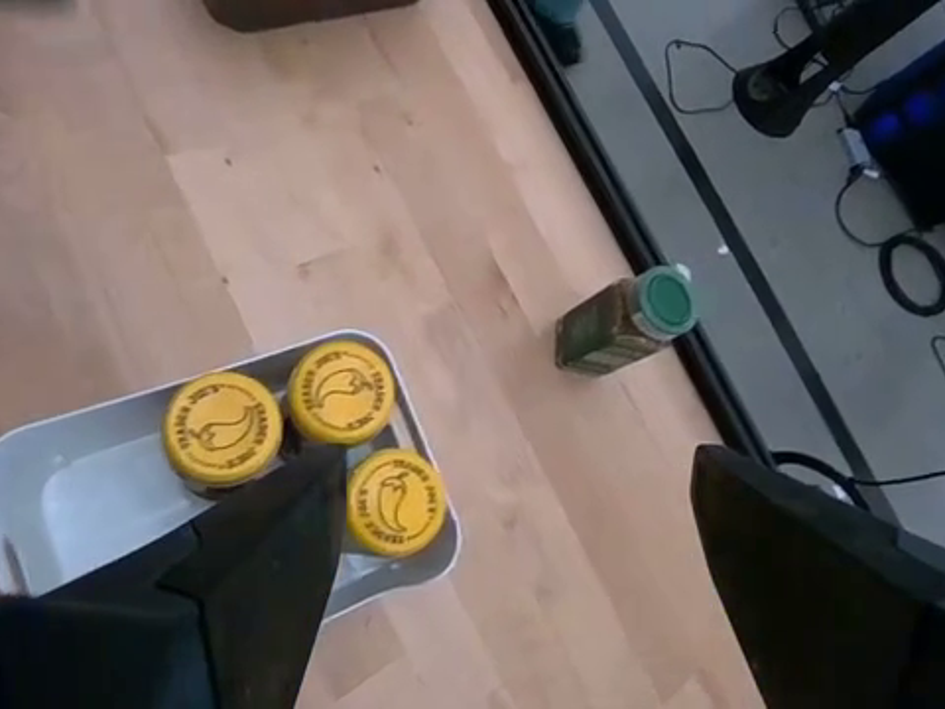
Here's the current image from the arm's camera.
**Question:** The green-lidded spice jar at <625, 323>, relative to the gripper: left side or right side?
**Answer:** Right

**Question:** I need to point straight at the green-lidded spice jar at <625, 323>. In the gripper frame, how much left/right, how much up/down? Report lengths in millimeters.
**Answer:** 91 millimetres right and 64 millimetres down

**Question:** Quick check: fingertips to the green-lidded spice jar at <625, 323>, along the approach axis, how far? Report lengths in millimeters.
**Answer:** 287 millimetres

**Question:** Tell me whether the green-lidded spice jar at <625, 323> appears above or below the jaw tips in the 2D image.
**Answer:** Above

